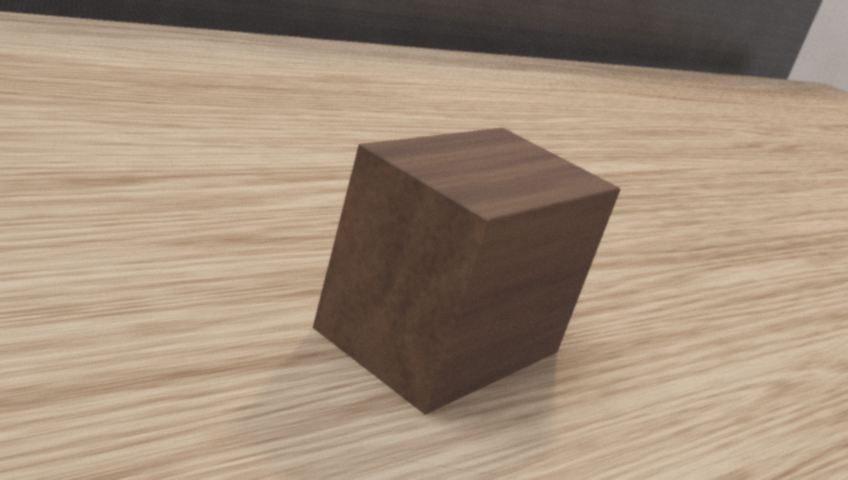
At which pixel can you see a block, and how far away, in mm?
(459, 260), 265 mm

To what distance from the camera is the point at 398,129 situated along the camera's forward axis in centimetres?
52.9

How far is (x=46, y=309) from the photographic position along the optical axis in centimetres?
28.1

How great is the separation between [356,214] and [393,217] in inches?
0.62

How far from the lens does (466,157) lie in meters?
0.299

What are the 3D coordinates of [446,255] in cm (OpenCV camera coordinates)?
(0.7, 0.5, 26.8)

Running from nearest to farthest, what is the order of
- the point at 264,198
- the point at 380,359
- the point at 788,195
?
the point at 380,359 < the point at 264,198 < the point at 788,195

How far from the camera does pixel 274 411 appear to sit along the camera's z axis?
0.266m

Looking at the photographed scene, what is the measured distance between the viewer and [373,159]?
0.281 metres

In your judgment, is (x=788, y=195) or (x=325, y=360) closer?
(x=325, y=360)

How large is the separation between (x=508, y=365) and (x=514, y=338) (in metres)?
0.012

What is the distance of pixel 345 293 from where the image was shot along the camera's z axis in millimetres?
298

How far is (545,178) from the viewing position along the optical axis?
11.85 inches

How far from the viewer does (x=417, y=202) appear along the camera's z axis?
10.70 inches

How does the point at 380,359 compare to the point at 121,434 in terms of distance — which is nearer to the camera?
the point at 121,434

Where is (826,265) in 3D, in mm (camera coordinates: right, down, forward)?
(227, 14, 515)

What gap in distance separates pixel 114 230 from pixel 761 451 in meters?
0.245

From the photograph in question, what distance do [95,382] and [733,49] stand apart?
984 millimetres
